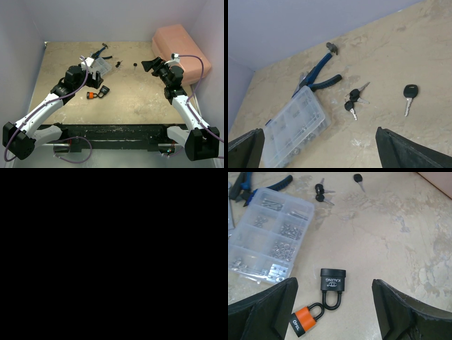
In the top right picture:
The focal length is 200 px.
The single black-headed key at (409, 95) lies roughly 28.7 cm from the fingertips.
